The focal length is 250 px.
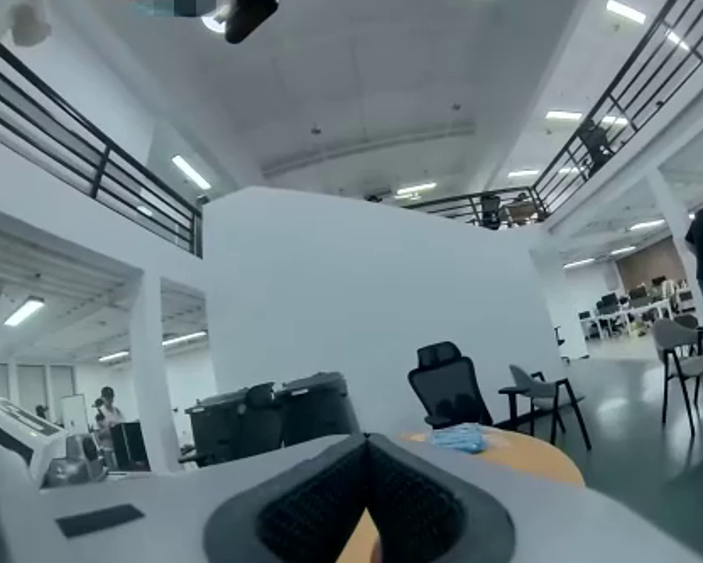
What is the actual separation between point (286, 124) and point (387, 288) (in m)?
3.890

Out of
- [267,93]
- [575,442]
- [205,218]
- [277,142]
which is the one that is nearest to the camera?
[575,442]

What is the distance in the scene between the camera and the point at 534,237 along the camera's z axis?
3.708 m

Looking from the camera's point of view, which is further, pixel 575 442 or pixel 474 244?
pixel 474 244

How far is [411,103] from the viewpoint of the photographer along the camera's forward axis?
429.6cm

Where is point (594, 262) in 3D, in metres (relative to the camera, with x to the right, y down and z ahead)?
(5.885, -0.593, 4.715)

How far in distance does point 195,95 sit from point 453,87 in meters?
4.305

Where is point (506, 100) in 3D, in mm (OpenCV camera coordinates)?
(2663, -3321, 3635)

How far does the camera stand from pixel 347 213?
9.012ft

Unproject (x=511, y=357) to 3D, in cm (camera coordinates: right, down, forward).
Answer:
(157.7, 73.9, 217.2)

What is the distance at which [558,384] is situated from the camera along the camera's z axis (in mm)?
1333

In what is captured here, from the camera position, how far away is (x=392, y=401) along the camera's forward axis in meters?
2.225

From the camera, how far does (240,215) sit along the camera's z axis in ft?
9.728

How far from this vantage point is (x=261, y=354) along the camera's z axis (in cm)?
250.4

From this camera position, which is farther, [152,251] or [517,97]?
[517,97]

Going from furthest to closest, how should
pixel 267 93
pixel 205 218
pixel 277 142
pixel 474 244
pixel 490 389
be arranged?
pixel 277 142
pixel 267 93
pixel 205 218
pixel 474 244
pixel 490 389

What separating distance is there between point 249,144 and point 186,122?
1.640m

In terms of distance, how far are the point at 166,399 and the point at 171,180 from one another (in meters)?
4.690

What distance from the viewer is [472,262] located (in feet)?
8.095

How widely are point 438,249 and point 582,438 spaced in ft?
7.153

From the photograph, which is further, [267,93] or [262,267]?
[267,93]

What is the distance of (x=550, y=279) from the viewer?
411.3 cm

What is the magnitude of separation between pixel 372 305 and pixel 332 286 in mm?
449
